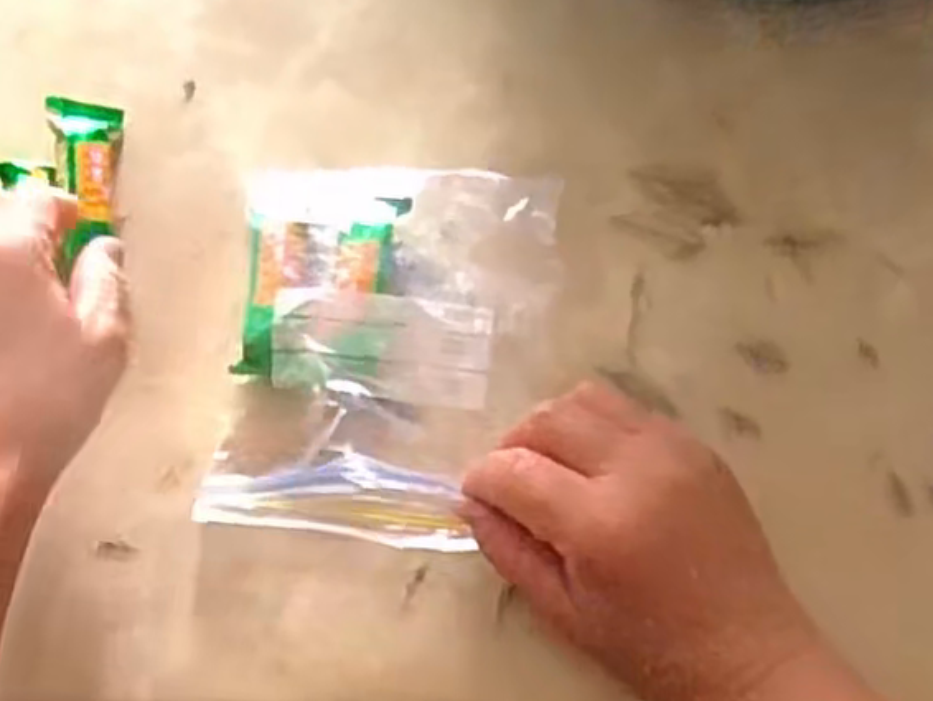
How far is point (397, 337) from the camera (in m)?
0.413
